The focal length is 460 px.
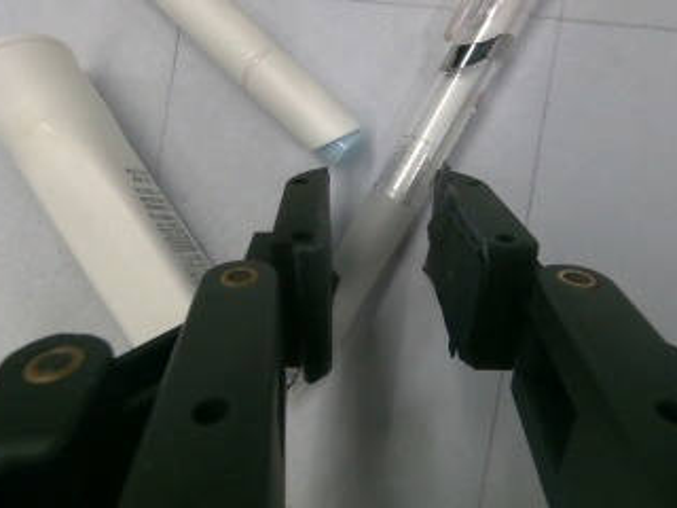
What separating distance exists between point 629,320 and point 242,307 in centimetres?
5.7

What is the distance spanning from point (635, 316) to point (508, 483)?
61mm

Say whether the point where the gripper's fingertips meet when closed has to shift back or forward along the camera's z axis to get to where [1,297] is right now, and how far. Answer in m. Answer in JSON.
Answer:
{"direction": "forward", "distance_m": 0.021}

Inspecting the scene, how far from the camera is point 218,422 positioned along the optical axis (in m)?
0.052

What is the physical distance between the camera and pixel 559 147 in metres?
0.105

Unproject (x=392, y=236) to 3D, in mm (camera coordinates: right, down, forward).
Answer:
(12, -4, 104)

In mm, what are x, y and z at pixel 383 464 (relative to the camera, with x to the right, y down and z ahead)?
(11, 52, 112)

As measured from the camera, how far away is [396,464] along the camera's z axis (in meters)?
0.111

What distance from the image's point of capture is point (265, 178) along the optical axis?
116mm

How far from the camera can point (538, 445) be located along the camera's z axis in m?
0.072

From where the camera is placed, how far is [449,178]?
0.316 feet

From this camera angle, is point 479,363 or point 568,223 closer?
point 479,363

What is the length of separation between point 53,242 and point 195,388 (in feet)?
0.308

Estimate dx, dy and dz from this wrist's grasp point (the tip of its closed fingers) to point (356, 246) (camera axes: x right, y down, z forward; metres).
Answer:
(-0.004, 0.003, -0.004)

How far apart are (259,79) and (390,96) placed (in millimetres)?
31

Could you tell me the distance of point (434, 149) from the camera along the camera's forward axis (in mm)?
102

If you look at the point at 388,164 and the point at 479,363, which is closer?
the point at 479,363

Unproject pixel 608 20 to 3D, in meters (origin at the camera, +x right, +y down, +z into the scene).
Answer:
(0.062, -0.053, 0.102)

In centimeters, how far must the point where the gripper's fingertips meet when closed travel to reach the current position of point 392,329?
2.4

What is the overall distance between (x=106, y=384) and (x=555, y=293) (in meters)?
0.067

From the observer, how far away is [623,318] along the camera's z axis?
66 mm

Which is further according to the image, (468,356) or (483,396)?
(483,396)

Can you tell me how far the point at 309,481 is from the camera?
0.115 metres

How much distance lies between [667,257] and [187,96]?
0.400 feet

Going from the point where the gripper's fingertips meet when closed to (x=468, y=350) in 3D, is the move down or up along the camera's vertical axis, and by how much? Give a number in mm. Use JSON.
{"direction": "down", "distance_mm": 22}
